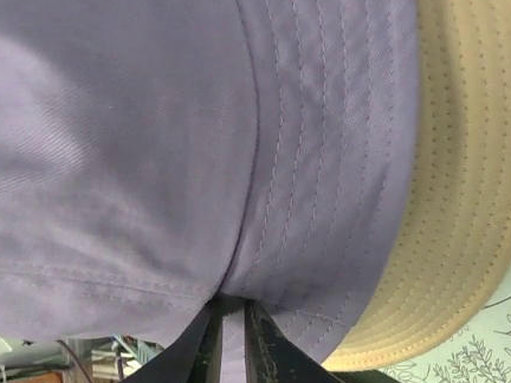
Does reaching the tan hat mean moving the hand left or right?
right
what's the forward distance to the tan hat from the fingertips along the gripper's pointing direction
35 millimetres
